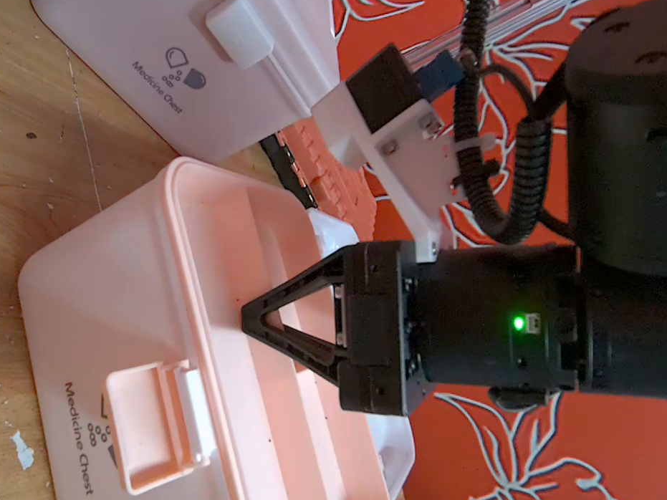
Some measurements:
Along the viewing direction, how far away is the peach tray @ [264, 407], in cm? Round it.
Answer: Estimated at 27 centimeters.
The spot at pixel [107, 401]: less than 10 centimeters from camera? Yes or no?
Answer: no
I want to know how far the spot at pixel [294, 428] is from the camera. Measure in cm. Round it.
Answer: 27 centimeters or so.
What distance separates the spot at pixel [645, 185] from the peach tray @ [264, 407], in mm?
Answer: My estimate is 191 millimeters.
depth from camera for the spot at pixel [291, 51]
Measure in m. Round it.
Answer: 0.38 meters from the camera.
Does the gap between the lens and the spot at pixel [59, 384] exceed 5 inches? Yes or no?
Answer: yes
